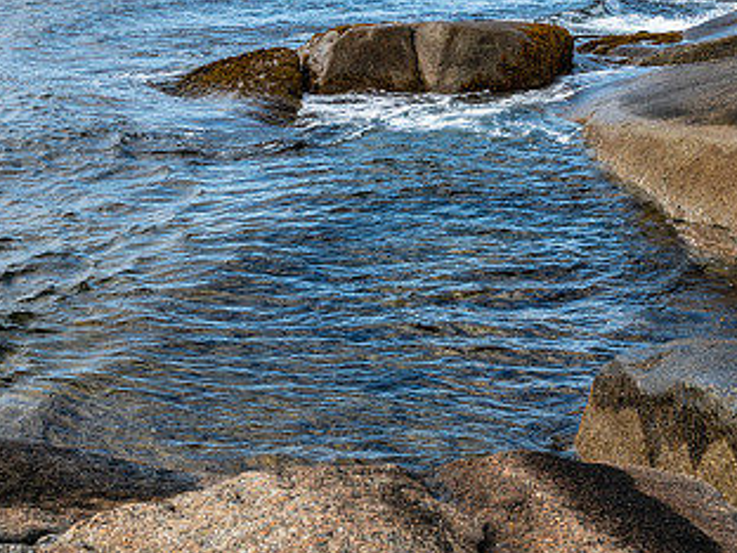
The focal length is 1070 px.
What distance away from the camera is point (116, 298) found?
11.9 m

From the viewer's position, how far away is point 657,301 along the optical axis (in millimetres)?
10773

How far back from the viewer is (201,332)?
10.9 m

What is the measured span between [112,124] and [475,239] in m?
9.99

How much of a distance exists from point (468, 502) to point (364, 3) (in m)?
40.8

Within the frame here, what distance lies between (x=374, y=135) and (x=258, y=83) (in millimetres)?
4864

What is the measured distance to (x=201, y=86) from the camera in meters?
23.4

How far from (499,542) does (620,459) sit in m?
2.35

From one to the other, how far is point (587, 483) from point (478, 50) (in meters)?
17.2

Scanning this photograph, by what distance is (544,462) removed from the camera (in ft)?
18.5

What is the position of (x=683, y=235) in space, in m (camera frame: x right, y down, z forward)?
(3.70, -0.47, 12.27)

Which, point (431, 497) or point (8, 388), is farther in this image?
point (8, 388)

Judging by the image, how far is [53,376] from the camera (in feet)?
33.2

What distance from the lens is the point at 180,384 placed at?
9.79 m

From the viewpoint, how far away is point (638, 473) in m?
5.70

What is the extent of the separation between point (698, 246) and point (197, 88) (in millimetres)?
14219

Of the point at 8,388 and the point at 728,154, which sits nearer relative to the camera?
the point at 8,388

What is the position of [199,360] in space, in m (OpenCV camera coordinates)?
(-1.51, 0.73, 10.28)

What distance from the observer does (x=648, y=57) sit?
72.0 ft

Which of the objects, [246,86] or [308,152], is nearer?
[308,152]

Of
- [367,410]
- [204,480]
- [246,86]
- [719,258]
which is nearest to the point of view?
[204,480]

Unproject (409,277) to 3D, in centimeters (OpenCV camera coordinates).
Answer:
(48, 0, 1214)

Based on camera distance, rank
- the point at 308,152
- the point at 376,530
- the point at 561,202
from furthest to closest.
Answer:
the point at 308,152
the point at 561,202
the point at 376,530
